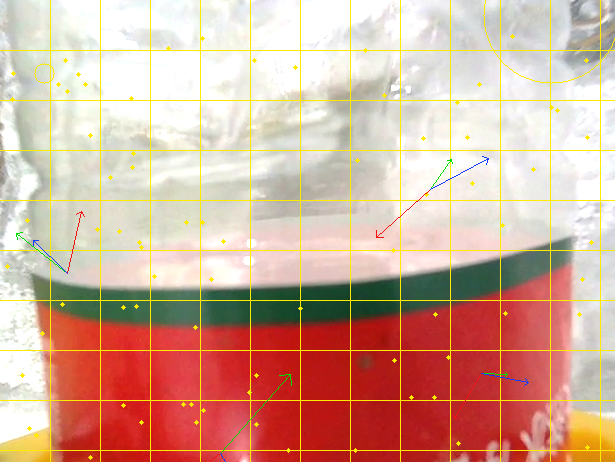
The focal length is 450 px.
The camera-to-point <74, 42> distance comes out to 6.1 inches.
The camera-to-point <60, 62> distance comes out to 6.0 inches.
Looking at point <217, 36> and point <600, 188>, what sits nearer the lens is point <600, 188>.
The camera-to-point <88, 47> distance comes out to 6.0 inches.
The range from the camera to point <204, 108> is 5.5 inches.
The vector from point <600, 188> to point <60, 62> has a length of 6.6 inches.
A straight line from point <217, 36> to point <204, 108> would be 1.0 inches long.
